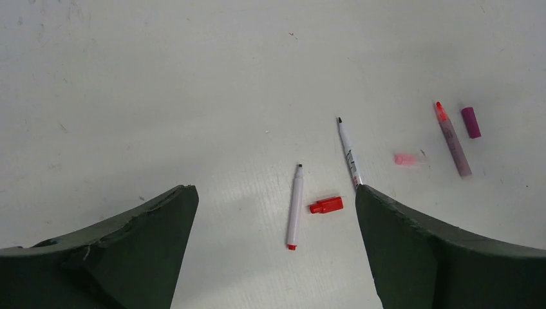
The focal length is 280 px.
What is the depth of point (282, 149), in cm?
29.2
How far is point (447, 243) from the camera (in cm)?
7.3
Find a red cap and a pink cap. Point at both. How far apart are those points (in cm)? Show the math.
Red cap: at (328, 205), depth: about 28.5 cm
Pink cap: at (469, 117), depth: about 36.3 cm
Gap across the image: about 22.3 cm
Depth gap = 36.3 - 28.5 = 7.8 cm
Distance = sqrt(gap across the image^2 + depth gap^2) = sqrt(22.3^2 + 7.8^2) = 23.6 cm
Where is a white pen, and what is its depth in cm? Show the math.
Pixel: (298, 178)
Edge pixels: (291, 250), (301, 164)
Apparent size = sqrt((301 - 291)^2 + (250 - 164)^2) = 87 px
Physical size: about 8.6 cm
Distance from the camera = focal length * physical size / apparent size = 280 * 8.6 / 87 = 27.7 cm
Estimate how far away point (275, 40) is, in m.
0.310
